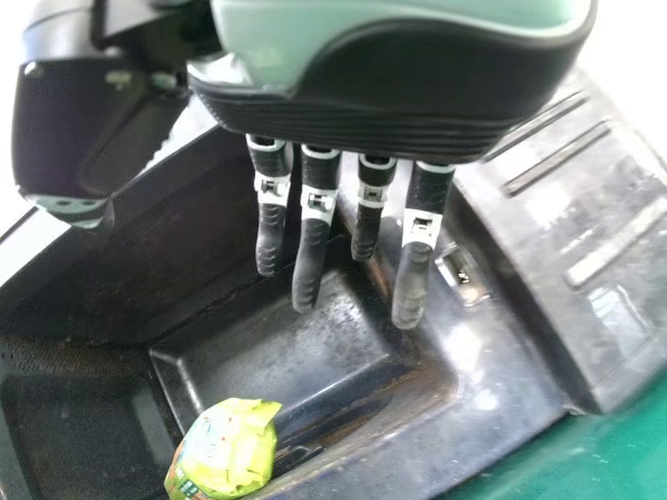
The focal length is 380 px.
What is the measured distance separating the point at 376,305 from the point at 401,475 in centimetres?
36.0

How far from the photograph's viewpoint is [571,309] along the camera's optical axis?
134 millimetres

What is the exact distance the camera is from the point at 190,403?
0.534 meters

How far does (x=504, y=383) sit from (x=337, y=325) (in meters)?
0.397

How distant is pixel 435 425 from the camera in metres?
0.153

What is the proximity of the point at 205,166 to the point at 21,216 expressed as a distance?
16.0cm

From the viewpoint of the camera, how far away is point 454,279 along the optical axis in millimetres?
173

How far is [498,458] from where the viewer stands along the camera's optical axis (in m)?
0.143

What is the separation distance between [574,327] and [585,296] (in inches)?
0.53

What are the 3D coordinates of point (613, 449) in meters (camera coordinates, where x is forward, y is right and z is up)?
(0.108, 0.103, -0.087)

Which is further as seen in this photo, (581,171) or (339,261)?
(339,261)

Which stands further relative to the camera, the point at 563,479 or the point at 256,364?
the point at 256,364

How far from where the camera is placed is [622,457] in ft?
0.326

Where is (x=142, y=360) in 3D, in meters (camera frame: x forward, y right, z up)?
(0.510, -0.313, -0.208)

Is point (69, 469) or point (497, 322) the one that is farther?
point (69, 469)

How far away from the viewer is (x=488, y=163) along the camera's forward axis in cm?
15.7

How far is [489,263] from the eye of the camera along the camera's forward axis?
16.2 centimetres
